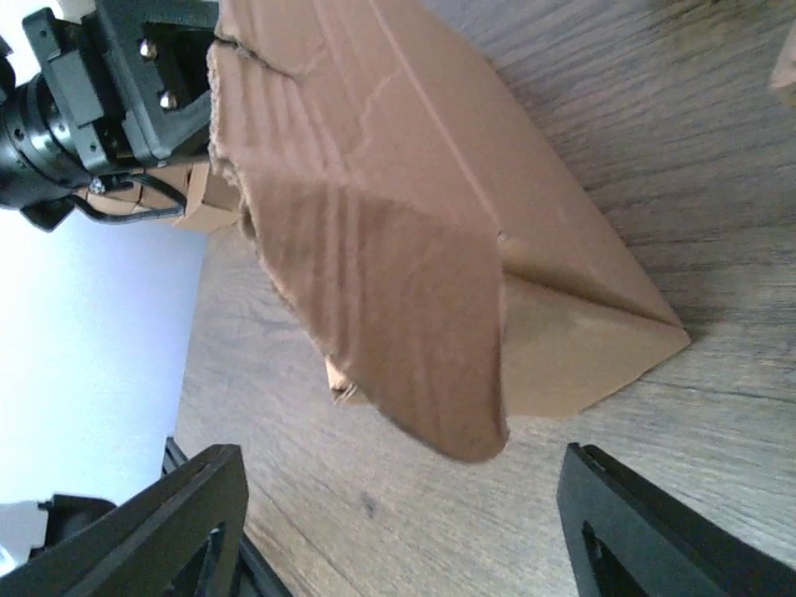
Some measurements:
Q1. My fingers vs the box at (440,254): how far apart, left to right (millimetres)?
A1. Right: 6 mm.

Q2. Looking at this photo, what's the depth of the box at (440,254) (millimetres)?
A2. 79 mm.

